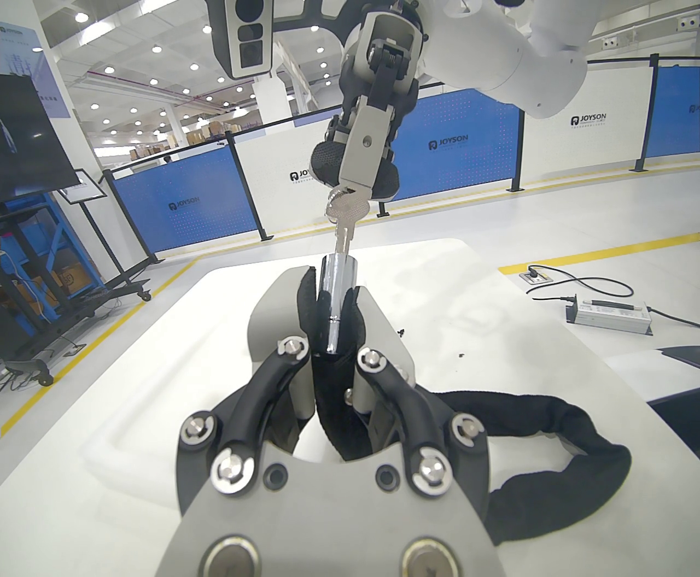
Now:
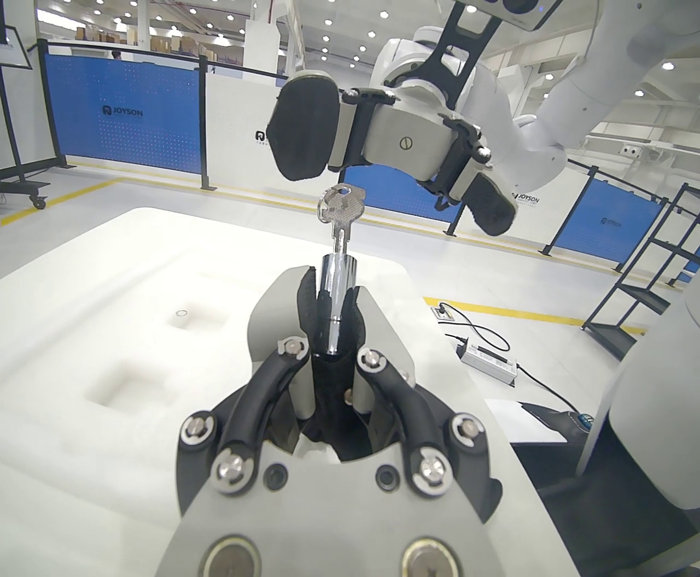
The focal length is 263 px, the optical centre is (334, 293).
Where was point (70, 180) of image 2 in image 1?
[164, 271]
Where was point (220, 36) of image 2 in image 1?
[237, 109]
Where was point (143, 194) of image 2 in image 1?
[219, 262]
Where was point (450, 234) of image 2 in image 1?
[516, 189]
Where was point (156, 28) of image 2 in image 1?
[187, 125]
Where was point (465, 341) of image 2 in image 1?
[573, 299]
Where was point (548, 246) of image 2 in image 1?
[639, 161]
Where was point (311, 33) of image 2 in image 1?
[309, 67]
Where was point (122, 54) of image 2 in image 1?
[171, 157]
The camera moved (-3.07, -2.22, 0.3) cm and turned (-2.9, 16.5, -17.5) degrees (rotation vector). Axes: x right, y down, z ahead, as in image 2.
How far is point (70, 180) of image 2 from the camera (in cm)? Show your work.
In image 1: (164, 271)
Lens distortion: too large to triangulate
Depth by eye: about 225.4 cm
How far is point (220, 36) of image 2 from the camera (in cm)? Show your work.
In image 1: (237, 109)
Lens distortion: too large to triangulate
Depth by eye: about 410.5 cm
